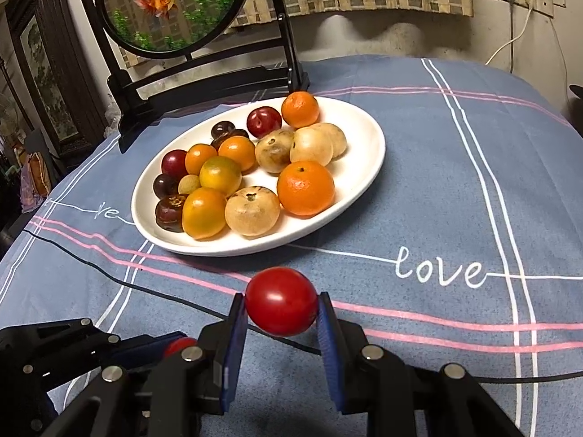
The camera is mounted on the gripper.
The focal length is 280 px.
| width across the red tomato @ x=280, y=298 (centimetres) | 3.0 |
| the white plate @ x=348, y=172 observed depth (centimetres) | 24.0 |
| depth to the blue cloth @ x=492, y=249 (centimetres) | 15.3 |
